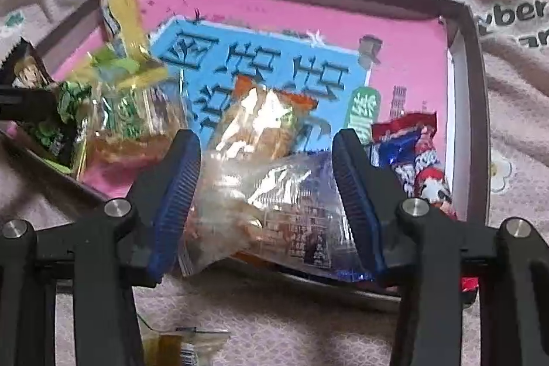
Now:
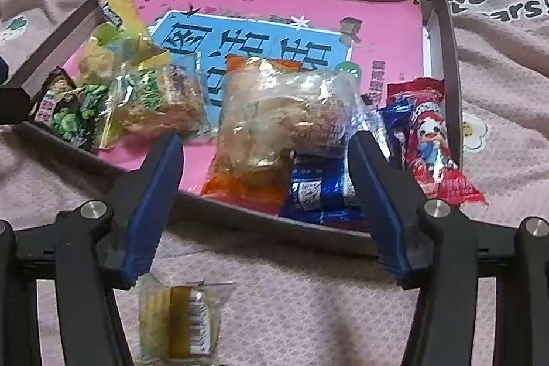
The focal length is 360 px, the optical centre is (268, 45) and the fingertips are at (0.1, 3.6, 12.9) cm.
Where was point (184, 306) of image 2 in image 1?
[174, 357]
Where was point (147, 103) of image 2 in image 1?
[126, 132]
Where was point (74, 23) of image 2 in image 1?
[72, 24]
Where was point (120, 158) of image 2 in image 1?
[101, 188]
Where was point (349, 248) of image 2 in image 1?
[358, 301]
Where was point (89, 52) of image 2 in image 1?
[82, 61]
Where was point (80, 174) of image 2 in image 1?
[65, 197]
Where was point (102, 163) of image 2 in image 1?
[87, 188]
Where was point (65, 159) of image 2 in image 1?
[51, 178]
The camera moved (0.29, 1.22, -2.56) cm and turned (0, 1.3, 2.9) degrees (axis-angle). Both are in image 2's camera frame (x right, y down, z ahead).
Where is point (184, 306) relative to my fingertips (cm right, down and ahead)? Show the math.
In image 1: (174, 357)
Lens distortion: too large to triangulate
Estimated depth ≈ 12.3 cm
Right of the camera ≈ -3.6 cm
Down from the camera ≈ 11.3 cm
From the fingertips = (right, down, depth) - fingertips = (-3.6, 11.3, 12.3) - (0.1, 3.6, 12.9) = (-3.7, 7.7, -0.6) cm
If I closed now, would that point be between the fingertips? no
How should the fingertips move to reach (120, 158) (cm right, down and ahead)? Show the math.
In image 1: (101, 188)
Lens distortion: too large to triangulate
Estimated depth ≈ 20.5 cm
Right of the camera ≈ -9.3 cm
Down from the camera ≈ 7.1 cm
From the fingertips = (right, down, depth) - fingertips = (-9.3, 7.1, 20.5) - (0.1, 3.6, 12.9) = (-9.4, 3.5, 7.6) cm
If I closed now, would that point be between the fingertips? no
